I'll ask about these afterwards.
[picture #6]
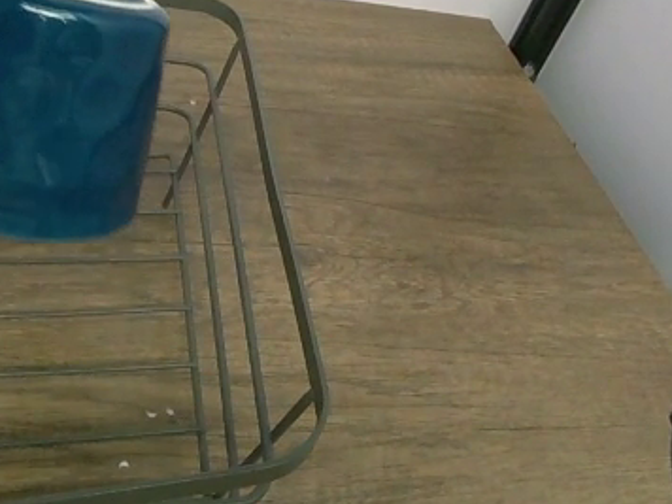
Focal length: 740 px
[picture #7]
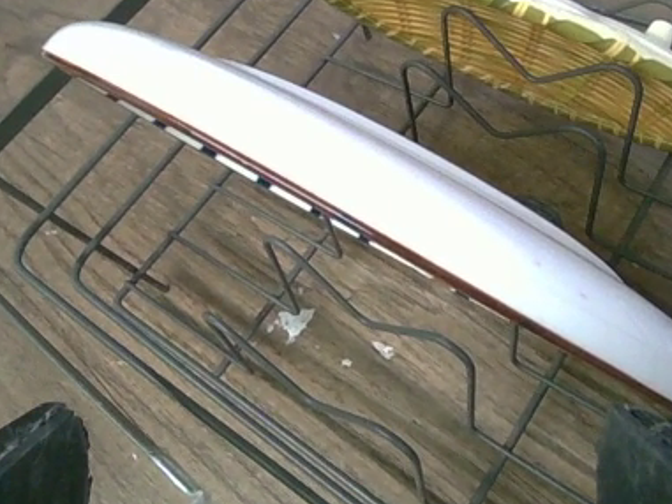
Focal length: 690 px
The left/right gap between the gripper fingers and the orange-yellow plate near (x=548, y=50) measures 7.3 cm to the right.
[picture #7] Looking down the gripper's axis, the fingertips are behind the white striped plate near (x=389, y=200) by 2.5 cm.
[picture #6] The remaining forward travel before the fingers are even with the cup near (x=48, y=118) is 15.8 cm.
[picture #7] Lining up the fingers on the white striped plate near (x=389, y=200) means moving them 0.7 cm to the right and 2.6 cm up.
